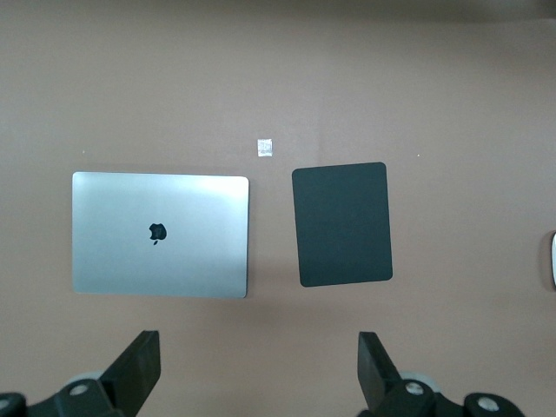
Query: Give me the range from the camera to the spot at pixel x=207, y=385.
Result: It's about 60.5 cm away.
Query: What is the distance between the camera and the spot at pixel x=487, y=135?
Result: Close to 57.8 cm.
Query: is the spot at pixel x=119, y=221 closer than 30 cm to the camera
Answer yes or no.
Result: No.
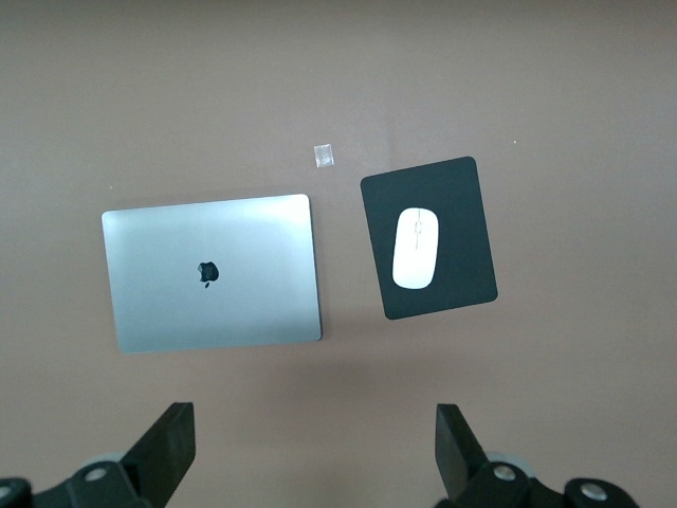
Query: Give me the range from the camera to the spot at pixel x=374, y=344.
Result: It's about 59.8 cm away.
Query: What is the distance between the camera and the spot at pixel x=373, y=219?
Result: Close to 58.1 cm.
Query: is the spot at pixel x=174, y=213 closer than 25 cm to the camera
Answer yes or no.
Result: No.
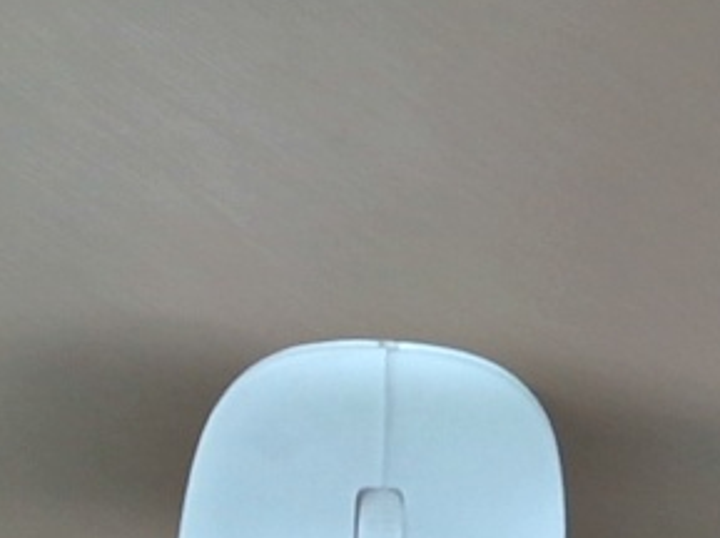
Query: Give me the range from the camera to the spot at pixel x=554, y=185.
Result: It's about 19.6 cm away.
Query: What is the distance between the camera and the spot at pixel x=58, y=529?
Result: Close to 19.5 cm.
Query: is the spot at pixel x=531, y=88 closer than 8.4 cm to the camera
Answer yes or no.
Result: No.
